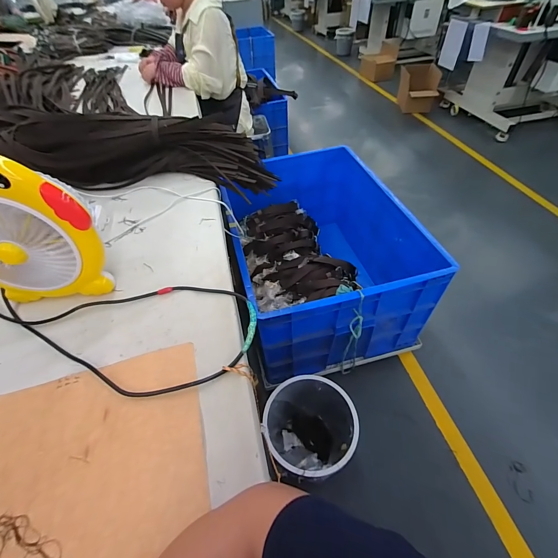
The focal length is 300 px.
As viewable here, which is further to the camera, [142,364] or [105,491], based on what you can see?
[142,364]

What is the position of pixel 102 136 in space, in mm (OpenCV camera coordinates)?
(-442, -359, 753)

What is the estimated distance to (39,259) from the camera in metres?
0.496

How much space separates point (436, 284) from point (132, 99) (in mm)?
1415

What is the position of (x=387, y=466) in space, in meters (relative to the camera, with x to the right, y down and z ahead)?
(0.385, 0.666, 1.067)

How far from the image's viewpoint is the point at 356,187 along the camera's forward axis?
1298mm

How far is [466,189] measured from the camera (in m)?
2.160

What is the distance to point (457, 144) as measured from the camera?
229.5 centimetres

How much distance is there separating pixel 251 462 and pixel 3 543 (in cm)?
28.9

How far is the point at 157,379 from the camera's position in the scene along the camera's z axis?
461mm

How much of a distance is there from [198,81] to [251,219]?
0.638m

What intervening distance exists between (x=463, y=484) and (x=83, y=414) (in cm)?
114.1

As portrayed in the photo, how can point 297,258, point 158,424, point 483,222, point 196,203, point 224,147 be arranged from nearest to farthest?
point 158,424, point 196,203, point 224,147, point 297,258, point 483,222

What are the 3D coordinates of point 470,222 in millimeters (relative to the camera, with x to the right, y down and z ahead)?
(1348, -397, 2115)

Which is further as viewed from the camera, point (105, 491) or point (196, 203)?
point (196, 203)

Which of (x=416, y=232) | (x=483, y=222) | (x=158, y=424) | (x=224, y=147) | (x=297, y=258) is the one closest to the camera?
(x=158, y=424)

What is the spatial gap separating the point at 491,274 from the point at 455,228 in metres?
0.444

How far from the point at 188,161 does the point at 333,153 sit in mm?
751

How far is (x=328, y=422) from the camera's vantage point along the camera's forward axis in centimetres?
105.7

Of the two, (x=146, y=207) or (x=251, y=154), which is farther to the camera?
(x=251, y=154)

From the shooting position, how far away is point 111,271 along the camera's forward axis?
0.599 m

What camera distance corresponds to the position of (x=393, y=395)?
45.69 inches

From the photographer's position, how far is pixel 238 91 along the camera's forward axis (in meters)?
1.539
